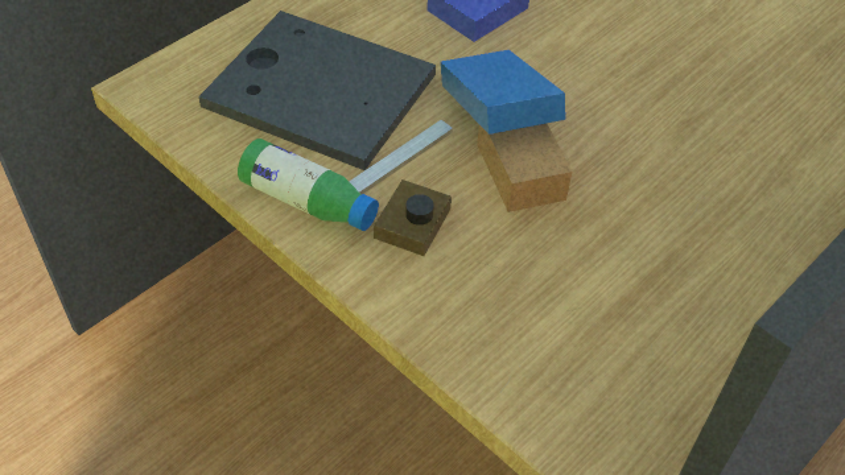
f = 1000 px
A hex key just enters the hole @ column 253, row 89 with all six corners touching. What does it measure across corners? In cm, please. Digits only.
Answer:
1.5
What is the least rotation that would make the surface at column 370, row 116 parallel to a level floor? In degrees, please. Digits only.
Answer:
0
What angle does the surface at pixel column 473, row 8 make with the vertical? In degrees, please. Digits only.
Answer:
90
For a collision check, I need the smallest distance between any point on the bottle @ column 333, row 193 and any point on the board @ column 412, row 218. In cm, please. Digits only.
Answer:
0.5
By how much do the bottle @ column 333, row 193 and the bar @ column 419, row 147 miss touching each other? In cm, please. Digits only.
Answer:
0.9
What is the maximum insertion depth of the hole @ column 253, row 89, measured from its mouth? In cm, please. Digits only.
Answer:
1.2
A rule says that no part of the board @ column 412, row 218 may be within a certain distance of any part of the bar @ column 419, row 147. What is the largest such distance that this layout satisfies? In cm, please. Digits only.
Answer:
2.3
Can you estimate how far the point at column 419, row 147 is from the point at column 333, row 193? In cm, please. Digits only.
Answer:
12.3
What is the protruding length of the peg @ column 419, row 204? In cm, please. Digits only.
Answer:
1.3
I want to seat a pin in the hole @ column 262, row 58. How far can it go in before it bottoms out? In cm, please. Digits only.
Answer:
1.3
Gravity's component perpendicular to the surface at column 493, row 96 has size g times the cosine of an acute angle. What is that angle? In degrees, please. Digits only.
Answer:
24
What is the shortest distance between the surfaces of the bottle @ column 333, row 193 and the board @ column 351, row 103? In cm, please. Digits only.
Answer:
3.4
